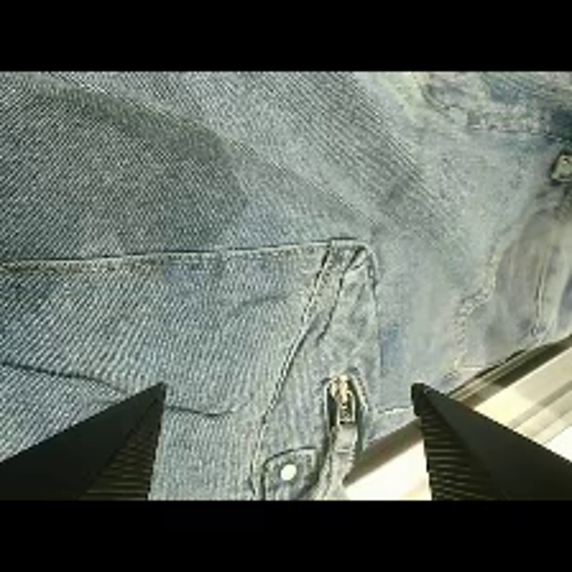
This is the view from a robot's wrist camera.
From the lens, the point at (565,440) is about 43 cm away.
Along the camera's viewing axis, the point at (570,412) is 43 cm out.
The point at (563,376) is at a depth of 42 cm.
